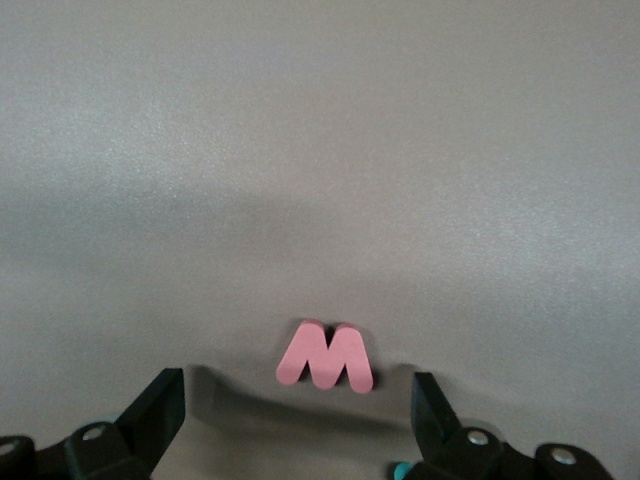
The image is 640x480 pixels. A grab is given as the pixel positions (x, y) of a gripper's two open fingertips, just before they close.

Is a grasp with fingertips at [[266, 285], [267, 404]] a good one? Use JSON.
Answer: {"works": false, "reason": "slips"}

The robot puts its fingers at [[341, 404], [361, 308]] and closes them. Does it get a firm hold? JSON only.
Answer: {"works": true}

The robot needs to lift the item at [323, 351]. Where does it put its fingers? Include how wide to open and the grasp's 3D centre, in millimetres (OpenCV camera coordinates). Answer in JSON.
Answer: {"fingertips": [[320, 411], [332, 292]], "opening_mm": 47, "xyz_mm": [1, 42, 149]}

